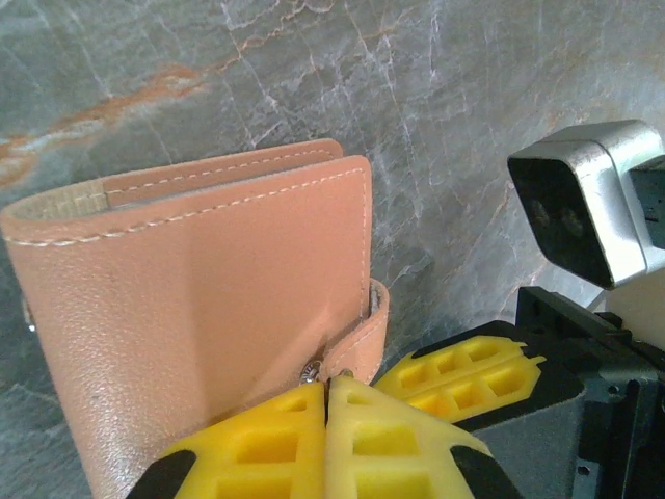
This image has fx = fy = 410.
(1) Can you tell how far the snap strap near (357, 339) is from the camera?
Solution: 104 mm.
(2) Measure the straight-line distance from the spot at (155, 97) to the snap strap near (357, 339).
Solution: 71 mm.
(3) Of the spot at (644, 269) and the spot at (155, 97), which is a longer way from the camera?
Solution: The spot at (644, 269).
